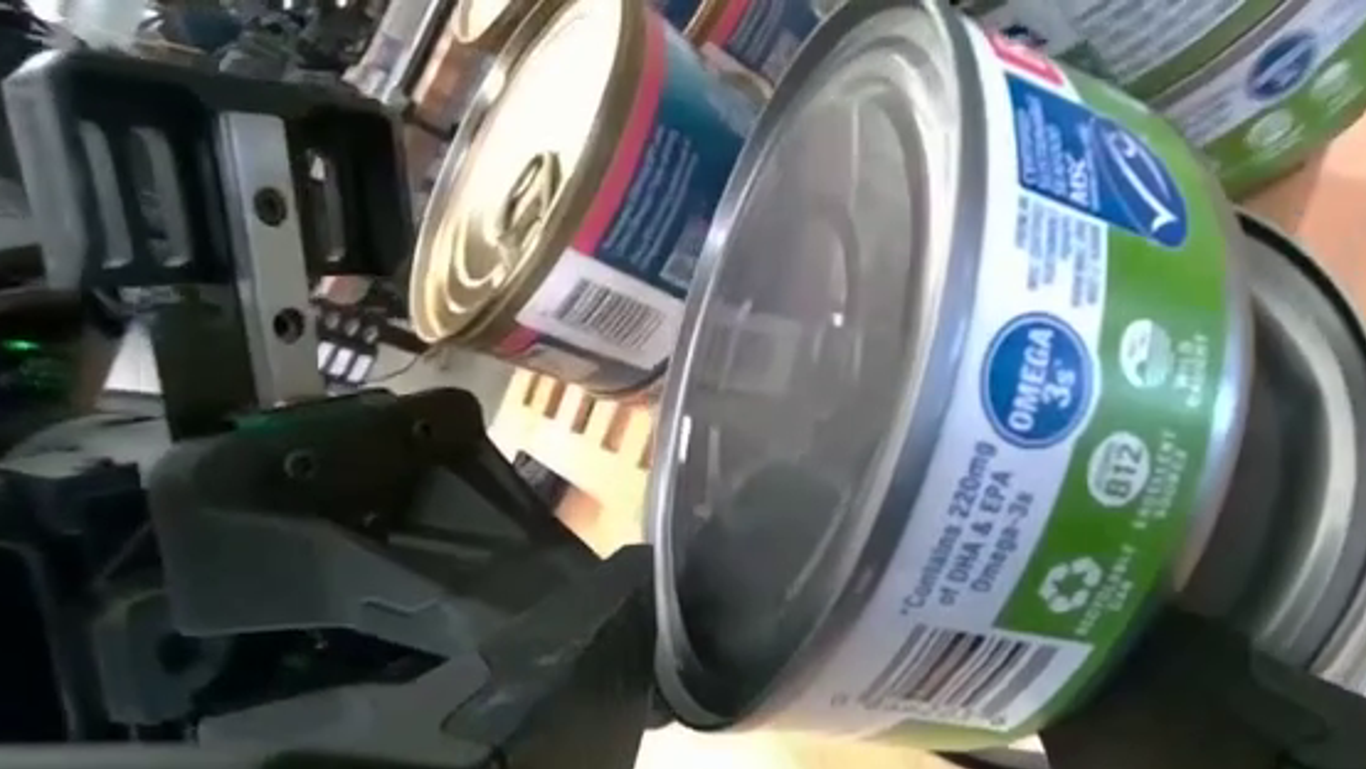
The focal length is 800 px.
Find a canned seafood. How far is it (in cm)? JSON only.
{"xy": [950, 422], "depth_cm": 6.2}
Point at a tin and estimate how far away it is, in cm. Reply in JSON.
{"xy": [1273, 99], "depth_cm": 12.0}
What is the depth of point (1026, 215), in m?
0.06
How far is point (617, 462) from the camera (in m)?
0.27
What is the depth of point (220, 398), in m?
0.13
